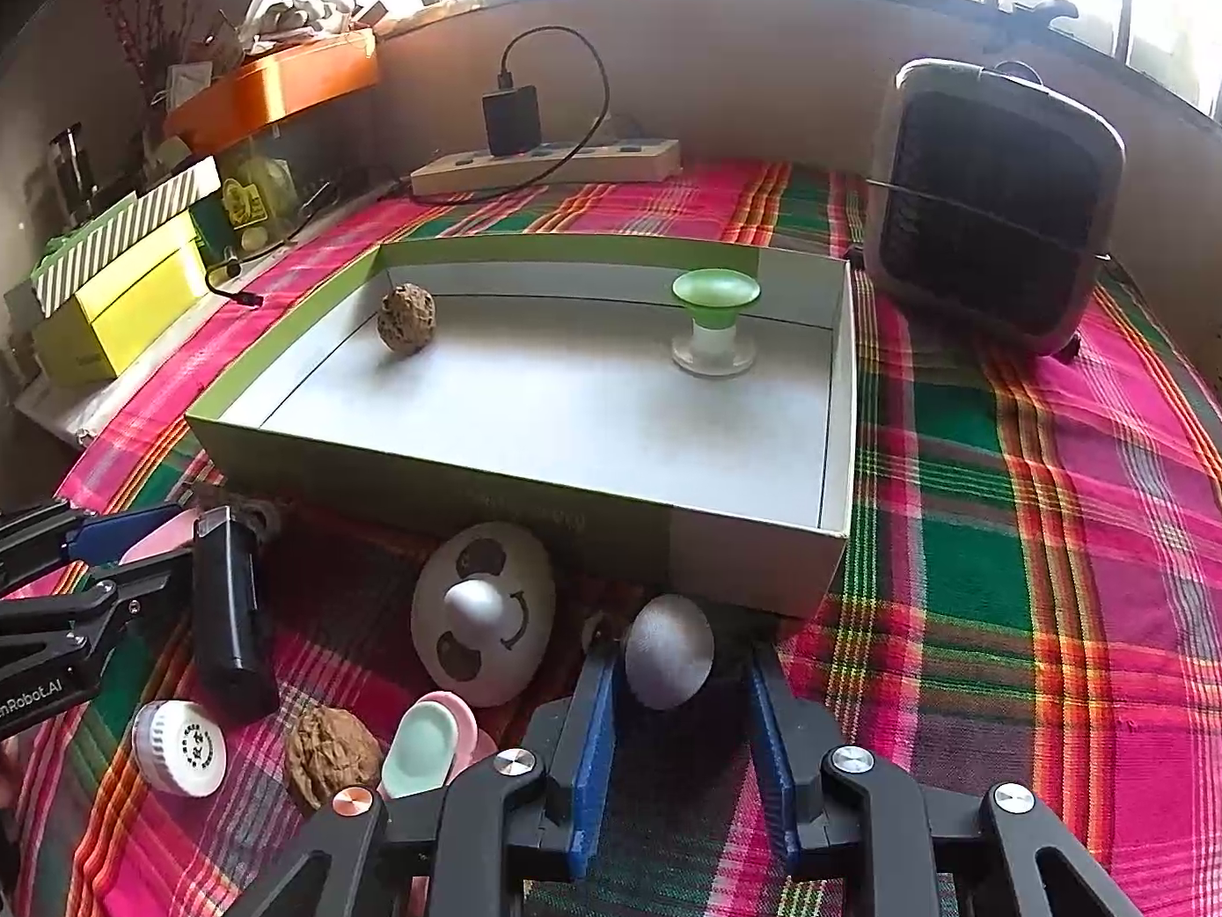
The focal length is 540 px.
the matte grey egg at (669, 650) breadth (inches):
0.8
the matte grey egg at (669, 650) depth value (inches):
4.4
